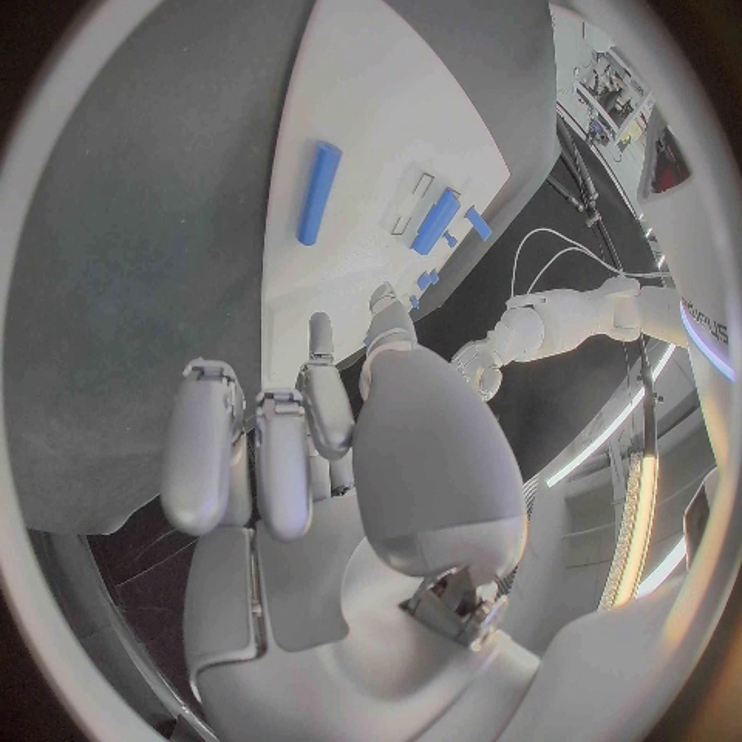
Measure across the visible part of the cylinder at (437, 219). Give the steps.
Physical span ≈ 6.2 cm
Edges: (417, 250), (455, 192)
Span in pixels = sqrt((455 - 417)^2 + (250 - 192)^2) = 69 px
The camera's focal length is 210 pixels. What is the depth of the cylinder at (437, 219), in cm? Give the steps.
Distance from the camera = focal length * physical span / span in pixels = 210 * 6.2 / 69 = 18.9 cm
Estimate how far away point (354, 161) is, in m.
0.106
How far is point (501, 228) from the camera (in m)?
0.517
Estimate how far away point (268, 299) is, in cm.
15.2
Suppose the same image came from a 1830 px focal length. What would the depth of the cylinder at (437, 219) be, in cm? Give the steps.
Distance from the camera = focal length * physical span / span in pixels = 1830 * 6.2 / 69 = 164.4 cm
